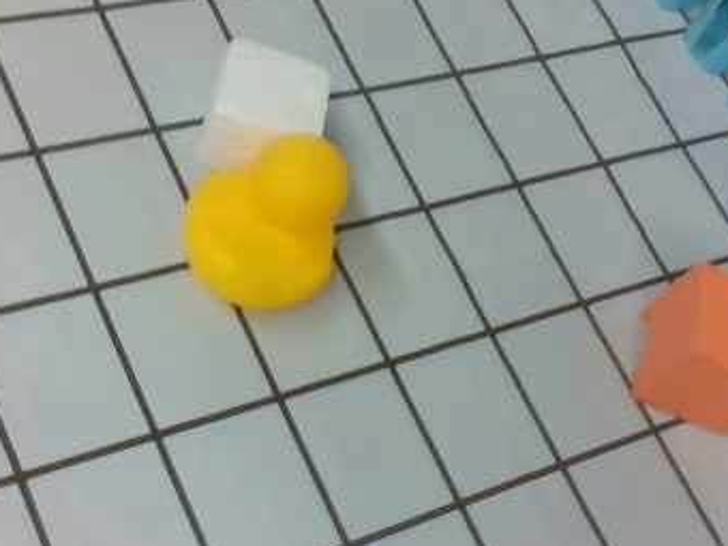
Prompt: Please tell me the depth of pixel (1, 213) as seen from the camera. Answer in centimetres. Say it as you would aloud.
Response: thirty-eight centimetres

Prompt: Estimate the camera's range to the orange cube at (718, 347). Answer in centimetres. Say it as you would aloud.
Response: forty-one centimetres

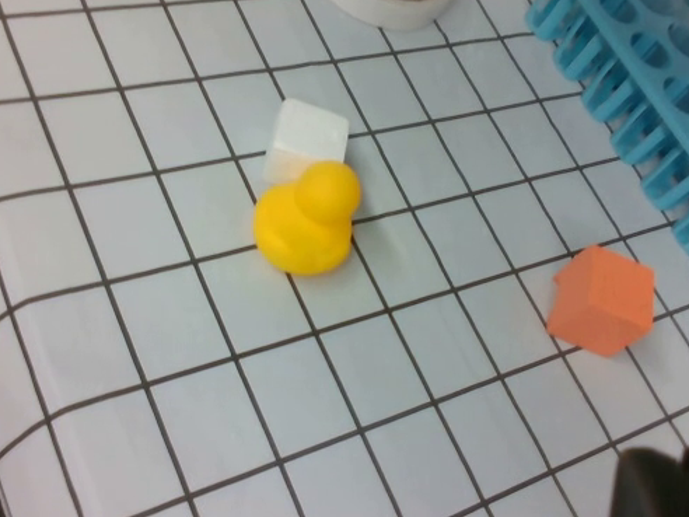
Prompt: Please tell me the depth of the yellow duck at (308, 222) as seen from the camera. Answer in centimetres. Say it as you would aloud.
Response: thirty-eight centimetres

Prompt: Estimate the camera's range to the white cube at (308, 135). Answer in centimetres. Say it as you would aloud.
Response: forty centimetres

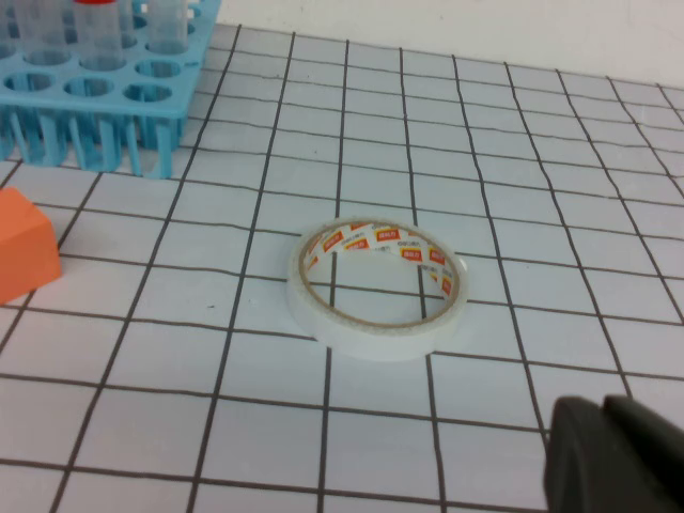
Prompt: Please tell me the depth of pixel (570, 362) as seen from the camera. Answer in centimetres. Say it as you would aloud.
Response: thirty-three centimetres

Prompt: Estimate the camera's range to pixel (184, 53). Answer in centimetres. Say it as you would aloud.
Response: forty-two centimetres

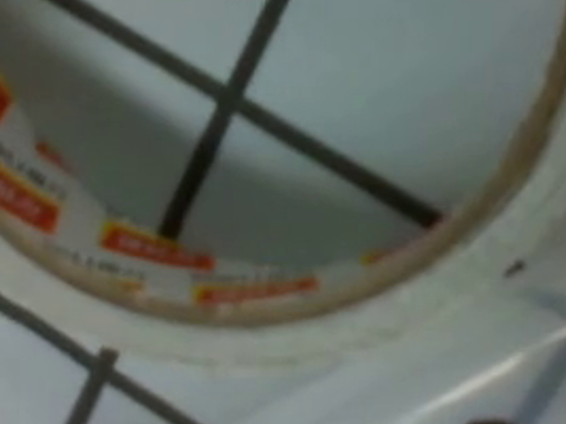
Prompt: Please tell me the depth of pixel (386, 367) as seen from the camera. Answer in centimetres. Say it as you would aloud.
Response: sixteen centimetres

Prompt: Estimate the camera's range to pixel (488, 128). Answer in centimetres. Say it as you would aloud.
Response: fifteen centimetres

